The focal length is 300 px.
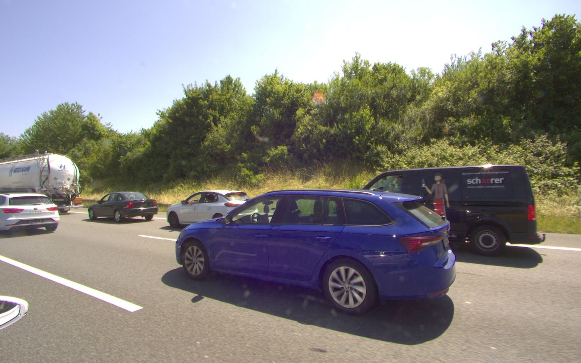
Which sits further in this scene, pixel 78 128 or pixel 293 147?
pixel 78 128

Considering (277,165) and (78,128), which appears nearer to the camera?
(277,165)

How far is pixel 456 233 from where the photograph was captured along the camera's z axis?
3.46m

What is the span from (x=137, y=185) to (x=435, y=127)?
29409 mm

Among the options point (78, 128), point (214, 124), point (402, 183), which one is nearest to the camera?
point (402, 183)

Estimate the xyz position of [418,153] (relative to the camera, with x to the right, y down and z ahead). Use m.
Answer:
(7.69, -1.96, 17.81)

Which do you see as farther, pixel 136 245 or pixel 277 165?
pixel 277 165

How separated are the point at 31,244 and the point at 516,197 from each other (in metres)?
12.2

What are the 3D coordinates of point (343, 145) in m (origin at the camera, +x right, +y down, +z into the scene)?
(3.97, -3.02, 22.42)

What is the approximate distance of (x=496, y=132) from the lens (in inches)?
684

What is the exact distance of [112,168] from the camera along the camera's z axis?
135 feet

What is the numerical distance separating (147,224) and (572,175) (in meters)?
18.9

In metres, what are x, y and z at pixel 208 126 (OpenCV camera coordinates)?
(-8.44, -6.03, 30.62)

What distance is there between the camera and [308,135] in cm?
2486

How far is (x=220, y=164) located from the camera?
28.9m

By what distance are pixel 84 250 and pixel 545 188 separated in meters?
17.2

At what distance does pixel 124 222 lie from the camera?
45.3 ft

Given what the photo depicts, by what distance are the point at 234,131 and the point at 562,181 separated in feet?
84.7

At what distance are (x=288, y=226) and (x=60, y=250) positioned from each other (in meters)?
6.91

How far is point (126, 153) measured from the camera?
129 ft

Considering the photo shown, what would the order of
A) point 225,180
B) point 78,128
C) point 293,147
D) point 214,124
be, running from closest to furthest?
point 293,147 → point 225,180 → point 214,124 → point 78,128

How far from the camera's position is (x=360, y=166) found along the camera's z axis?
21551 millimetres

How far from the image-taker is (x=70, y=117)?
50.6m
